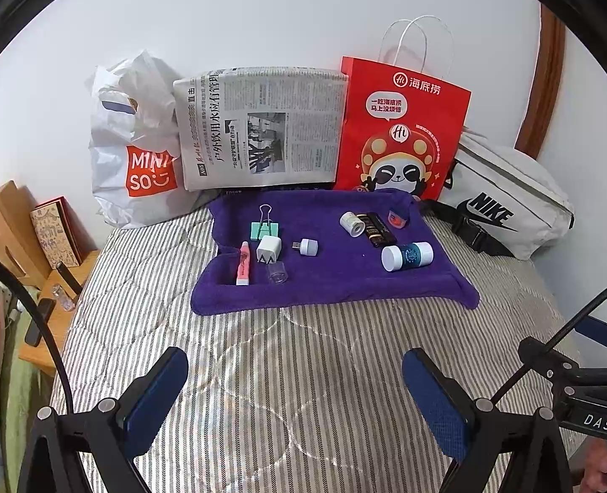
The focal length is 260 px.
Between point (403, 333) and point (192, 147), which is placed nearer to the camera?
point (403, 333)

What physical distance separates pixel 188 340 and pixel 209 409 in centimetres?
8.8

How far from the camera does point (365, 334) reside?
290mm

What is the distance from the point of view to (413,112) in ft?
1.226

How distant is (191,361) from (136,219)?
287 mm

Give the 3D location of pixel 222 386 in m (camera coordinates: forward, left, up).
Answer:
(0.232, 0.084, -0.144)

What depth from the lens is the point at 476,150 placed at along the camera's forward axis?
15.40 inches

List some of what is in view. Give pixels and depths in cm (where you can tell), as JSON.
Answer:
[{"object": "clear cap", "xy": [277, 272]}, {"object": "purple towel", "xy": [333, 287], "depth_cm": 29.6}, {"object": "white Nike bag", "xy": [506, 203], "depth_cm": 38.8}, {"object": "wooden bedside stand", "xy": [84, 273]}, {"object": "newspaper", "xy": [258, 127], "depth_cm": 37.9}, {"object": "white-and-teal bottle", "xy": [407, 256], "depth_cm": 34.3}]

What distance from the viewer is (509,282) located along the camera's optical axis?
0.371m

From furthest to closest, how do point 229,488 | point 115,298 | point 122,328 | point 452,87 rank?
point 452,87 → point 115,298 → point 122,328 → point 229,488

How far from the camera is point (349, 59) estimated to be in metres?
0.322

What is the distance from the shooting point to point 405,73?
1.069 ft

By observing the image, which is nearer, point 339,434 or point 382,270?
point 339,434

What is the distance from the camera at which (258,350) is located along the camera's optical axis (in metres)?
0.267

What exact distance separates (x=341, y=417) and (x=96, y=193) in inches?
20.64

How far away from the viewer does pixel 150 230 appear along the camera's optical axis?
0.407 meters

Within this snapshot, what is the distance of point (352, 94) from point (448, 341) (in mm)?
384

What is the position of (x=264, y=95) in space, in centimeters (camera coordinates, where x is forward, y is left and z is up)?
(35.0, 5.7, 23.6)
